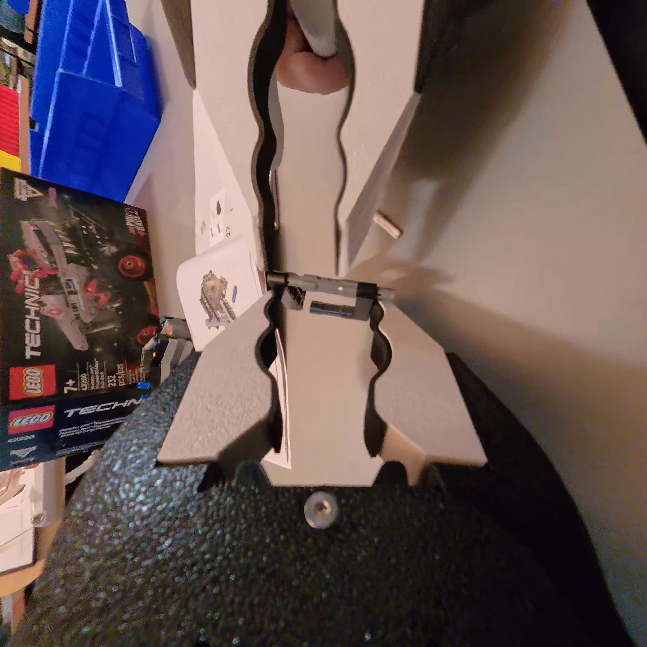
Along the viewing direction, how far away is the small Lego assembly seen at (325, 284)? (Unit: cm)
11.7 cm

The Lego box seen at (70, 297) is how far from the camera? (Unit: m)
0.301 m

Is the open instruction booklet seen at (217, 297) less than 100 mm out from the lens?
No

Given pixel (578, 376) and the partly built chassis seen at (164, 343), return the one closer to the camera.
Pixel (578, 376)

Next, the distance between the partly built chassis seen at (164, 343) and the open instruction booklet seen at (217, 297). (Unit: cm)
8.0 cm

